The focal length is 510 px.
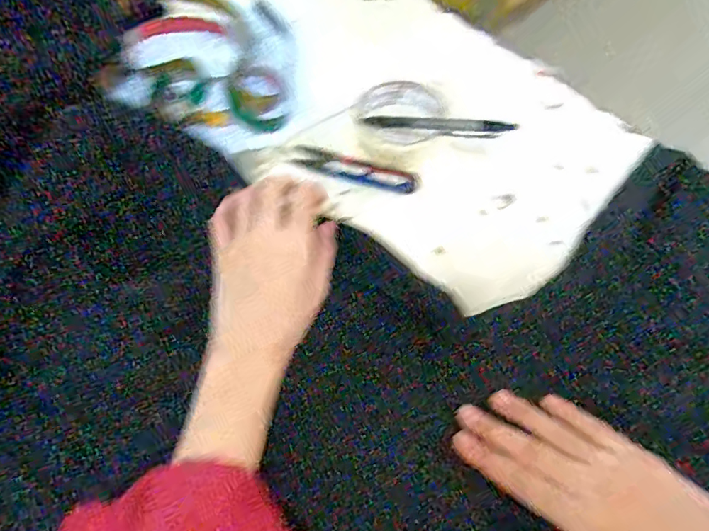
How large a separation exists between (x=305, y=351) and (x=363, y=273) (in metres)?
0.073

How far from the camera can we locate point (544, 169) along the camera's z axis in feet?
1.448

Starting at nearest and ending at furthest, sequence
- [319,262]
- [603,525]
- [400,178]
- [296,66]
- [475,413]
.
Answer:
[603,525]
[475,413]
[319,262]
[400,178]
[296,66]

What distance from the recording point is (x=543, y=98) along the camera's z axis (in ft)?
1.596

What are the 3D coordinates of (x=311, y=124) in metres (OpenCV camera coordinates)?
(-0.040, -0.131, 0.472)

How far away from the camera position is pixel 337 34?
1.767 ft

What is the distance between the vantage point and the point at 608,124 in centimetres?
45.5

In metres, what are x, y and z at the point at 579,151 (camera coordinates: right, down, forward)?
(0.198, -0.101, 0.449)

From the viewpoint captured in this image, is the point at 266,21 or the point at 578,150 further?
the point at 266,21

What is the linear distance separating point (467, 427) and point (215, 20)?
472 millimetres

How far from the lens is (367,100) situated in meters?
0.476

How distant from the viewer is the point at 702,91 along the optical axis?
0.413m

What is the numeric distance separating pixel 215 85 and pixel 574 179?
33.1 centimetres

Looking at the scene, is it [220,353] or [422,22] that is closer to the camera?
[220,353]

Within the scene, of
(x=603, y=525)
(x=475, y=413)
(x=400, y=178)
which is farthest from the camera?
(x=400, y=178)

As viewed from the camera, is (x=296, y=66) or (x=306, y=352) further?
(x=296, y=66)

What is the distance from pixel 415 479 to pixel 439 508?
0.073 feet

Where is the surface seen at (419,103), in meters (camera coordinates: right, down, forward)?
(0.058, -0.146, 0.461)

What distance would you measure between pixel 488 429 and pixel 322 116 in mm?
308

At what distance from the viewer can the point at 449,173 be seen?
43.9 cm

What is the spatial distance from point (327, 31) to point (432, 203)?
248mm

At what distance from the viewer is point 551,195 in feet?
1.395

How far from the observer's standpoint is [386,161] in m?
0.448
